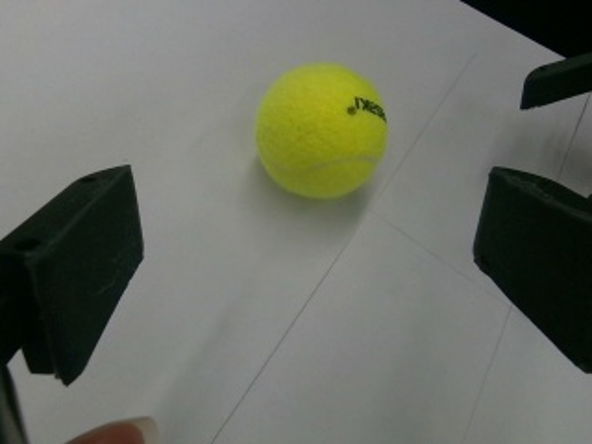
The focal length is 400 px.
gripper aperture needed for the ball near (320, 130) (cm)? Return JSON.
=> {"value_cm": 6.2}
How far does the camera sit from the ball near (320, 130) (cm)? Return JSON.
=> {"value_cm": 17.5}
